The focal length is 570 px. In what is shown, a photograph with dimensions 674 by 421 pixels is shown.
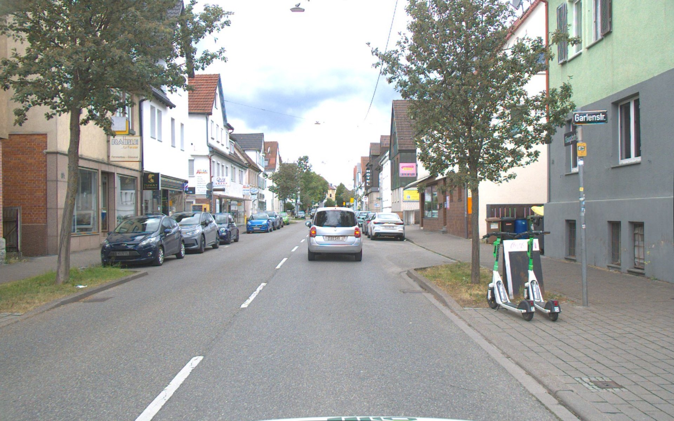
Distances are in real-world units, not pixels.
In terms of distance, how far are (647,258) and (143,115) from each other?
75.0ft

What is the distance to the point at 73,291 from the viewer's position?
11.0 meters

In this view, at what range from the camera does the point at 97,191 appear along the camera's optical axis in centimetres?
2238

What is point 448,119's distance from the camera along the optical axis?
40.4ft

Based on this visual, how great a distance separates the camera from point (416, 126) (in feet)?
40.6

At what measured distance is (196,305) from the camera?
943 centimetres

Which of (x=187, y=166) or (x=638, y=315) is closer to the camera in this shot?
(x=638, y=315)

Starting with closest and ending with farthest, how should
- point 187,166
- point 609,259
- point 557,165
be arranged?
point 609,259 < point 557,165 < point 187,166

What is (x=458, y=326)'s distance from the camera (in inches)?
307

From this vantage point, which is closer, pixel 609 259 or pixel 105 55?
pixel 105 55

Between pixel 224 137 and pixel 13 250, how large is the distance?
32.7 m

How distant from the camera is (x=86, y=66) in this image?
10.7m

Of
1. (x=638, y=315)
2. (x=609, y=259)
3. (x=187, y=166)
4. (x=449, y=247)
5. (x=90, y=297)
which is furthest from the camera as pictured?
(x=187, y=166)

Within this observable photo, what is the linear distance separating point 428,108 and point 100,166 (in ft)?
51.0

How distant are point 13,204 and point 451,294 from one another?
15856 mm

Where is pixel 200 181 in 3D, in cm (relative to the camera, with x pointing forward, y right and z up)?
(4281, -1075, 184)

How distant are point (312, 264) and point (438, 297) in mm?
6603

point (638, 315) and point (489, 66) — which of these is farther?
point (489, 66)

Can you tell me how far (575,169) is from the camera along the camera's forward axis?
52.2ft

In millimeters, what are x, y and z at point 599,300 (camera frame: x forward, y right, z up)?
(9351, 4241, -1466)

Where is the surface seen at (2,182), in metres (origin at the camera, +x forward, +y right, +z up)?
(15.94, -9.56, 0.66)

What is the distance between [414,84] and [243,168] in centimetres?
4661

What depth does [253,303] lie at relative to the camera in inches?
367
